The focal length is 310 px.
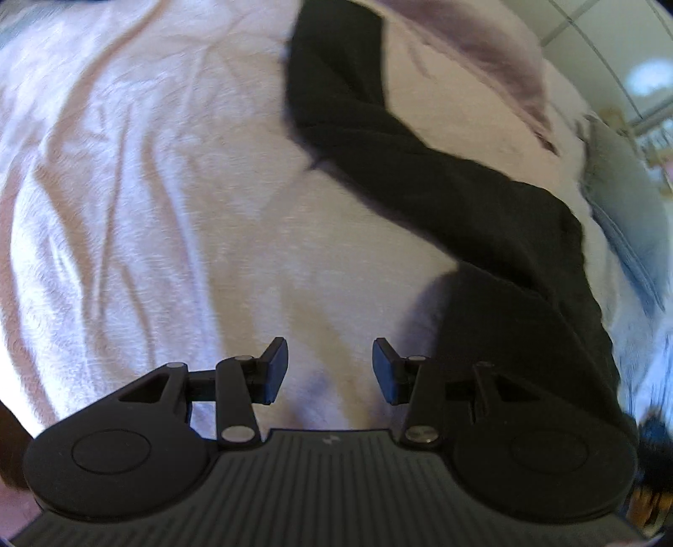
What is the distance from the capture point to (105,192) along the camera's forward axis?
18.4 centimetres

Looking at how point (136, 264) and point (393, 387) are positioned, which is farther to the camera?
point (136, 264)

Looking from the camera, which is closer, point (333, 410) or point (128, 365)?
point (128, 365)

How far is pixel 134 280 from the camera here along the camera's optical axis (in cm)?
18.3

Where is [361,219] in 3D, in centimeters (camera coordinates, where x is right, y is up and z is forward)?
(2.3, 4.7, 26.9)

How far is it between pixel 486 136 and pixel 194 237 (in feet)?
1.338

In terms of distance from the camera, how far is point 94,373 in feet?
0.500

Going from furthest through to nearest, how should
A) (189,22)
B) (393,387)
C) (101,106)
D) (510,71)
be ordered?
(510,71), (189,22), (101,106), (393,387)

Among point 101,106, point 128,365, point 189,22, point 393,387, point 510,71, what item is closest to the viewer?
point 393,387

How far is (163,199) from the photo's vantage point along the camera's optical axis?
0.204 metres

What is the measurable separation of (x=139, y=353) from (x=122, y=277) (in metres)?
0.052

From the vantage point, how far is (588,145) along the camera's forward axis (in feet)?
1.918

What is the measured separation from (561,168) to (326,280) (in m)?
0.552

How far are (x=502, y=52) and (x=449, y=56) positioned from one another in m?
0.137

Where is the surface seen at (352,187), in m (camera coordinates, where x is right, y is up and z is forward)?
(0.016, 0.077, 0.275)

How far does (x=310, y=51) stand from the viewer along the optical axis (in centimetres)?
30.5

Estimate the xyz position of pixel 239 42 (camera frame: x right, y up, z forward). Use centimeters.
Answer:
(-10.7, 26.1, 27.5)

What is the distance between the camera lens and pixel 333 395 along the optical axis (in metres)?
0.216

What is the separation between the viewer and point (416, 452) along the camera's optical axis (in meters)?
0.056

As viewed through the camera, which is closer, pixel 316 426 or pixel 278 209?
pixel 316 426

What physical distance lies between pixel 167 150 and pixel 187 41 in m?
0.167

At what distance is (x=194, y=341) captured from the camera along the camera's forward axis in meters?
0.192

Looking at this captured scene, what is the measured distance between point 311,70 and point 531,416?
1.173ft
